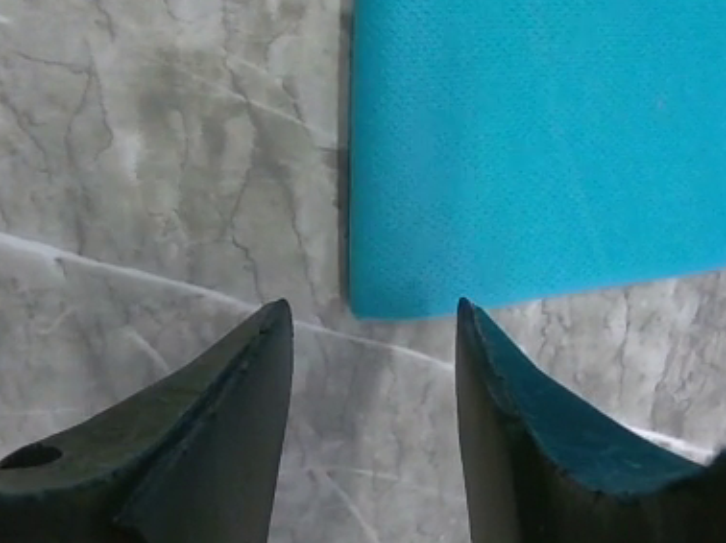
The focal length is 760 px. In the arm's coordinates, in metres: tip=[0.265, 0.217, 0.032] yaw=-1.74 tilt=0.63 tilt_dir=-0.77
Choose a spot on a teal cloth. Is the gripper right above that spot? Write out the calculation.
Teal cloth: pixel (678, 12)
Where the gripper would land: (338, 279)
Gap right in the image ≈ 0.079 m
Gap up in the image ≈ 0.056 m
Image right, in the arm's axes = (cos(yaw), sin(yaw)) = (cos(-1.74), sin(-1.74)) = (-0.168, -0.986)
Image up, in the arm's axes = (-sin(yaw), cos(yaw)) = (0.986, -0.168)
Move = gap right × image right + gap up × image up = 0.079 × (-0.168, -0.986) + 0.056 × (0.986, -0.168) = (0.042, -0.087) m
New position = tip + move = (0.265, 0.217) + (0.042, -0.087) = (0.307, 0.130) m
Distance to move = √(0.042² + (-0.087)²) = 0.097 m
Lined up (within 0.02 m)? 0.097 ≥ 0.02, so no
